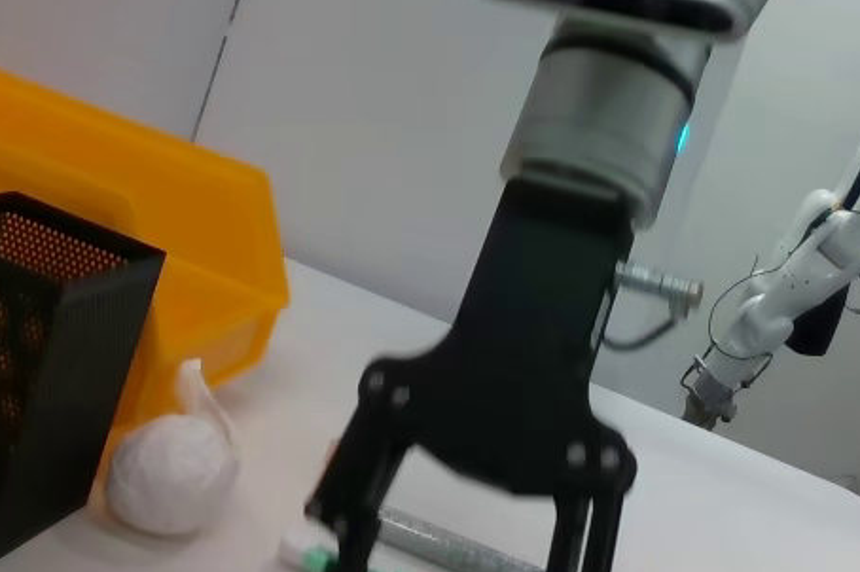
How about the paper ball seen at (169, 470), does it exceed 83 millimeters across? Return JSON.
Answer: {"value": false}
Depth of the paper ball seen at (169, 470) from the viewer? I need it in millimeters. Return JSON.
Answer: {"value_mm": 465}
